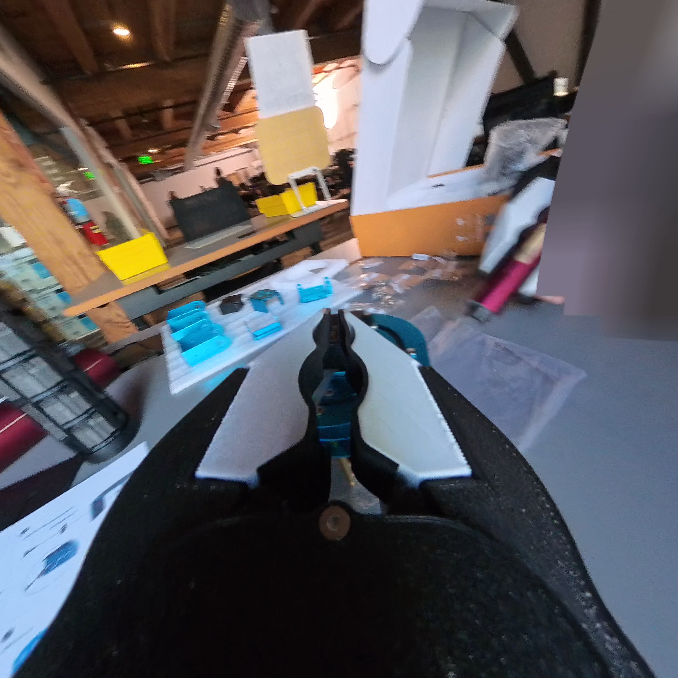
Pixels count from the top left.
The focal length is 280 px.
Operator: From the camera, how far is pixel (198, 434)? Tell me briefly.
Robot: The camera's distance to pixel (198, 434) comes out to 7.2 centimetres.
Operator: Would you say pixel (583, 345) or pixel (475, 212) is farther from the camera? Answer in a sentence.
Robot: Of pixel (583, 345) and pixel (475, 212), the more distant from the viewpoint is pixel (475, 212).
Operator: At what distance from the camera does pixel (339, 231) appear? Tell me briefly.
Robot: Pixel (339, 231) has a depth from the camera of 389.4 centimetres.
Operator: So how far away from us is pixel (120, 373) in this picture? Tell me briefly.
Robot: Looking through the camera, pixel (120, 373) is about 45.2 centimetres away.
